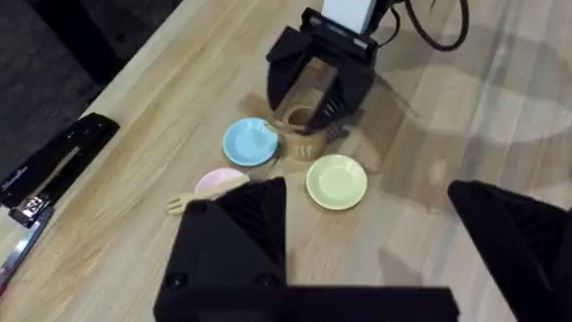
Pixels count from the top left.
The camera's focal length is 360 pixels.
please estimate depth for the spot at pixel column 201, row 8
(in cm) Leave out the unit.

66.2

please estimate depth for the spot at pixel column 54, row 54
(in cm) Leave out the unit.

182.8

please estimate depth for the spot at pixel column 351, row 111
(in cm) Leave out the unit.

40.4

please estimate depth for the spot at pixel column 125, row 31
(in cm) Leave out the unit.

182.8

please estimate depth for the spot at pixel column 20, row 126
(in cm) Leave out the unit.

163.9

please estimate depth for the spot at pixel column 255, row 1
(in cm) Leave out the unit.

66.1

